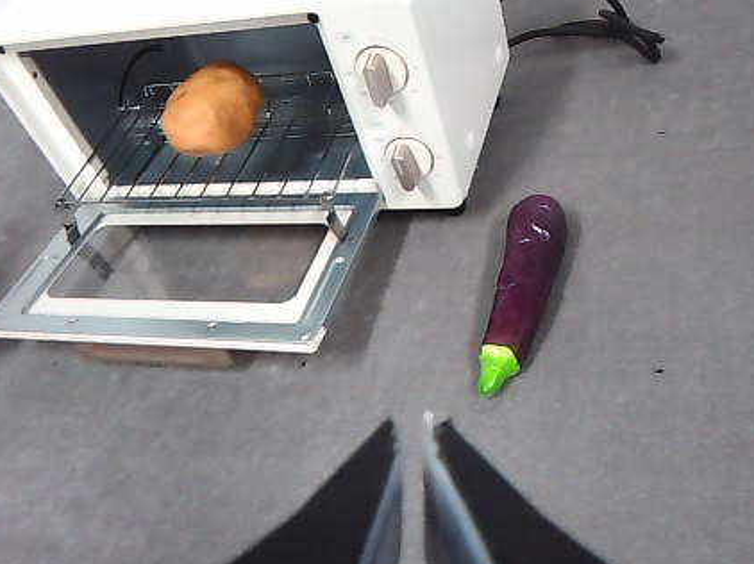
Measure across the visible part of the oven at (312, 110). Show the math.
Physical size ≈ 38.3 cm
Opposite edges: (18, 116), (491, 107)
Size in pixels = sqrt((491 - 18)^2 + (116 - 107)^2) = 473 px
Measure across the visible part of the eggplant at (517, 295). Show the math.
Physical size ≈ 3.5 cm
Opposite edges: (494, 291), (545, 301)
Size in pixels = sqrt((545 - 494)^2 + (301 - 291)^2) = 52 px
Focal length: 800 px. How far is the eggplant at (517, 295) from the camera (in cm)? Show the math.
Depth = focal length * physical size / size in pixels = 800 * 3.5 / 52 = 53.8 cm
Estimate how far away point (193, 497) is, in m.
0.526
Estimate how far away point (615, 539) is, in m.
0.440
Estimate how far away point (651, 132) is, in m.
0.668
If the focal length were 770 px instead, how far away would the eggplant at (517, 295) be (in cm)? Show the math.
Depth = focal length * physical size / size in pixels = 770 * 3.5 / 52 = 51.8 cm
